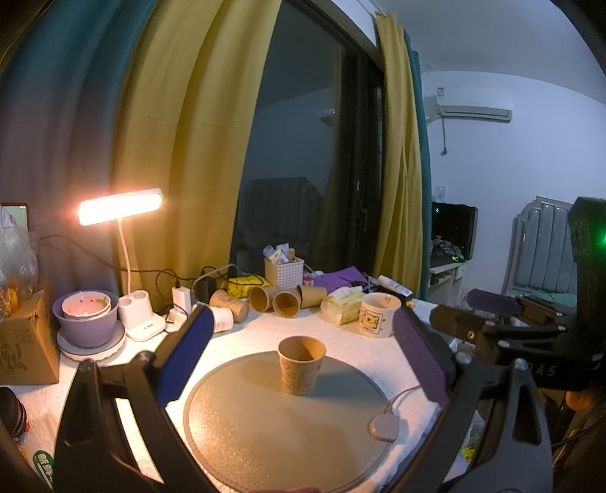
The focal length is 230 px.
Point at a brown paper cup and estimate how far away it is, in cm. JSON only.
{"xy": [287, 302], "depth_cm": 62.0}
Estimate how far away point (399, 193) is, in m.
1.226
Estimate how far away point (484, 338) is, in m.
0.096
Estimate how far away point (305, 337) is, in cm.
36.4
